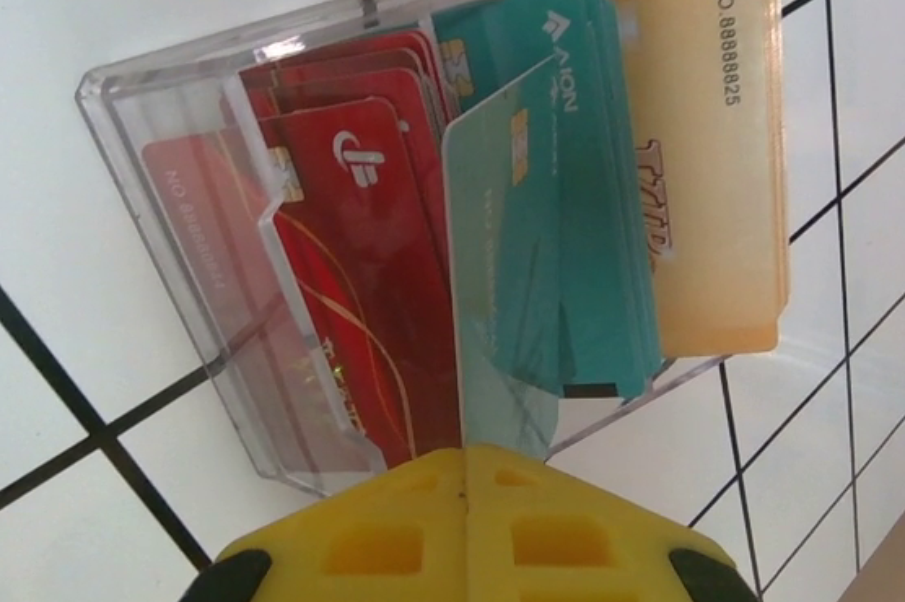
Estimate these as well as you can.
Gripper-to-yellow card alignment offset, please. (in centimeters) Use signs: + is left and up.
(-5.3, +3.2)
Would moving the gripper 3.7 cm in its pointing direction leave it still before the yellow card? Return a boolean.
True
